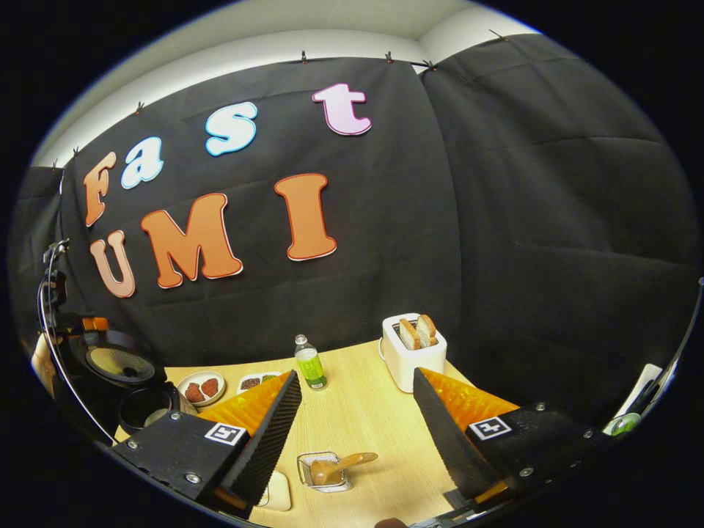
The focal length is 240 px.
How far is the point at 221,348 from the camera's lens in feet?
2.59

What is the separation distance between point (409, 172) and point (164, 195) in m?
0.89

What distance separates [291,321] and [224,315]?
0.845ft

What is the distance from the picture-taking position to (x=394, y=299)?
88.7 cm

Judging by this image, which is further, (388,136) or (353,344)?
(353,344)

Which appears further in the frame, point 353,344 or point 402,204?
point 353,344

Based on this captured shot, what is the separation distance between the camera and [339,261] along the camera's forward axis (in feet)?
2.64

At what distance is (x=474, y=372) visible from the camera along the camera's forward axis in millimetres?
883

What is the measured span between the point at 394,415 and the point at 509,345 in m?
0.56

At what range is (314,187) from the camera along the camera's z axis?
2.387 ft

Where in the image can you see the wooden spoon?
(350, 462)

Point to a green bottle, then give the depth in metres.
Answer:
(309, 364), 0.578 metres

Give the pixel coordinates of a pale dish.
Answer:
[278,493]

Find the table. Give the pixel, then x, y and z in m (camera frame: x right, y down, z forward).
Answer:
(364, 418), at (0.031, 0.428, 0.460)

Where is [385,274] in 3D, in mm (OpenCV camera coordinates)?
(122, 44, 853)

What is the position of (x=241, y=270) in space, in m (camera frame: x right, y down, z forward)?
(-0.375, 0.025, 0.738)

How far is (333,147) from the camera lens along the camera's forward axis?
27.77 inches

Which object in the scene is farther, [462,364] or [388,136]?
[462,364]

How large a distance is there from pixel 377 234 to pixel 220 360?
86.1 centimetres

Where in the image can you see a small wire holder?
(320, 473)

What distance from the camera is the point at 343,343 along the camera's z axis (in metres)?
0.89

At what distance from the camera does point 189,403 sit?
427 mm
